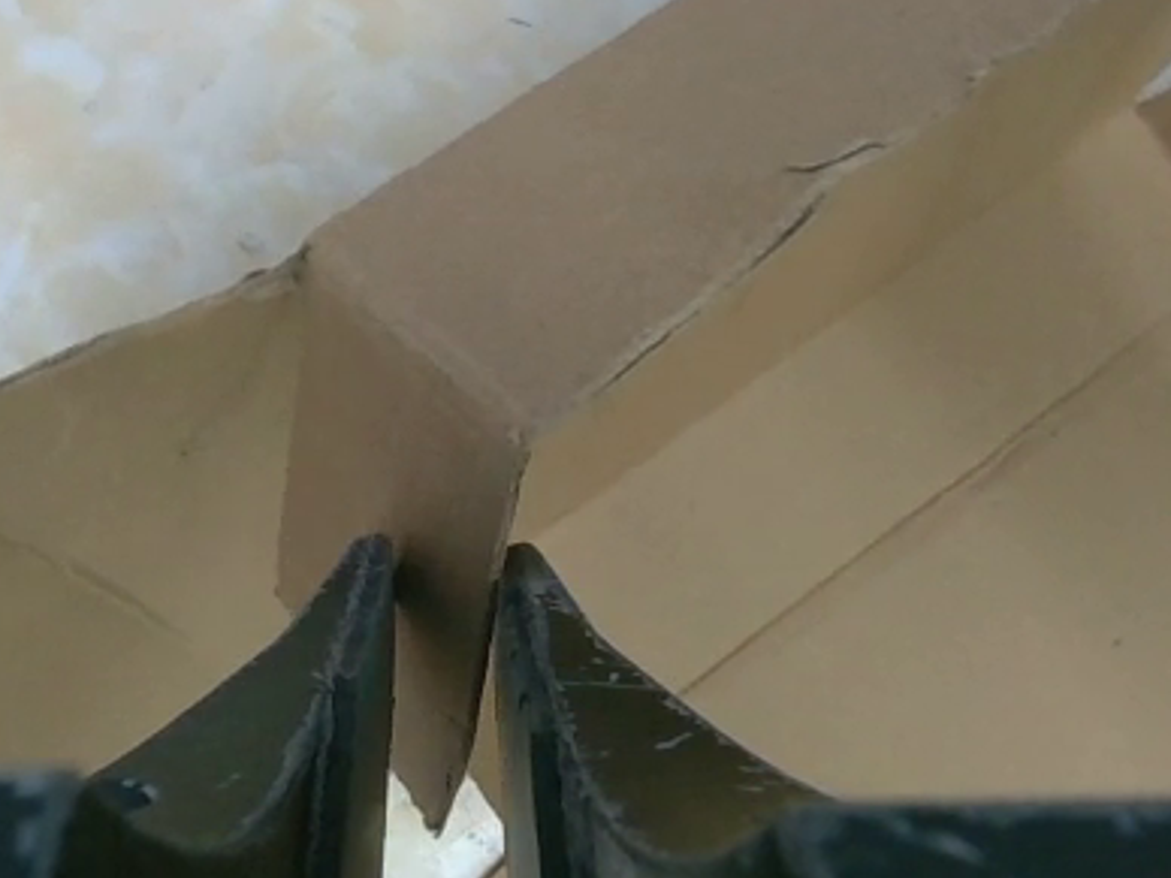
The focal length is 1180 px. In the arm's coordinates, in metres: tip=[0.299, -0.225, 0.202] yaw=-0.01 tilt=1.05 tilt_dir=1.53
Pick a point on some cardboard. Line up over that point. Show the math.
Cardboard: pixel (828, 315)
Where the gripper would land: (457, 572)
Error right in the image ≈ 0.117 m
Error up in the image ≈ 0.083 m
Image right, in the arm's axes = (cos(yaw), sin(yaw)) = (cos(-0.01), sin(-0.01)) = (1.000, -0.010)
Image up, in the arm's axes = (-sin(yaw), cos(yaw)) = (0.010, 1.000)
Move = error right × image right + error up × image up = 0.117 × (1.000, -0.010) + 0.083 × (0.010, 1.000) = (0.118, 0.082) m
New position = tip + move = (0.299, -0.225) + (0.118, 0.082) = (0.417, -0.143) m
Length of the move = √(0.118² + 0.082²) = 0.144 m
Lined up before moving (within 0.02 m)? 0.144 ≥ 0.02, so no
